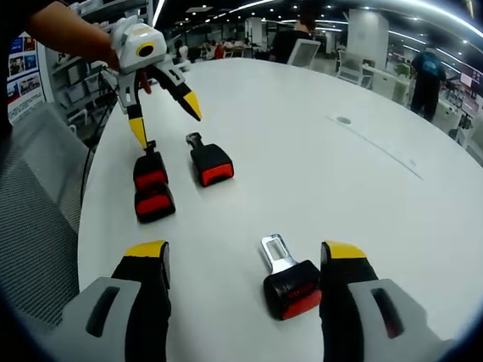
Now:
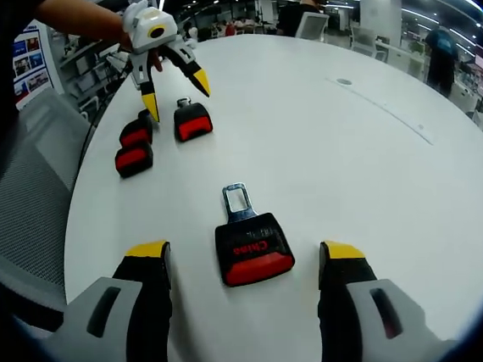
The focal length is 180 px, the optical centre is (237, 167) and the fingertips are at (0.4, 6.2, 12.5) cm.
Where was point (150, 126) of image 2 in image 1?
[163, 165]
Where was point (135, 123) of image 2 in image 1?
[145, 160]
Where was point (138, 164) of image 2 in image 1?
[161, 210]
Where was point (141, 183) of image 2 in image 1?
[167, 230]
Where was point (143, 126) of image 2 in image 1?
[158, 166]
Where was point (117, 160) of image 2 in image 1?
[137, 205]
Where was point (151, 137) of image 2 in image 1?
[166, 178]
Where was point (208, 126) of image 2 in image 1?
[228, 171]
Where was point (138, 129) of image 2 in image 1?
[154, 169]
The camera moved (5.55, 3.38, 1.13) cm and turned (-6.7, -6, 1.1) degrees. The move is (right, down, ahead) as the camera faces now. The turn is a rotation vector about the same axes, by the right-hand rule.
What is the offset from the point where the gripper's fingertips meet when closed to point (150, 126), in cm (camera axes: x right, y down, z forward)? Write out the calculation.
Match in image 1: (163, 165)
Lens distortion: too large to triangulate
Estimated depth ≈ 26.6 cm
Right of the camera ≈ -14.4 cm
Down from the camera ≈ -6.7 cm
From the fingertips = (right, down, depth) - fingertips = (-14.4, -6.7, 26.6) - (0.4, 6.2, 12.5) = (-14.8, -12.9, 14.1) cm
Would the fingertips close on that exact spot? no
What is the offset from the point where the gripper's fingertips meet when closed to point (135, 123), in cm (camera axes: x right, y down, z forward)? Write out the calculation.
Match in image 1: (145, 160)
Lens distortion: too large to triangulate
Estimated depth ≈ 25.6 cm
Right of the camera ≈ -17.0 cm
Down from the camera ≈ -7.3 cm
From the fingertips = (right, down, depth) - fingertips = (-17.0, -7.3, 25.6) - (0.4, 6.2, 12.5) = (-17.4, -13.5, 13.1) cm
Would the fingertips close on that exact spot? no
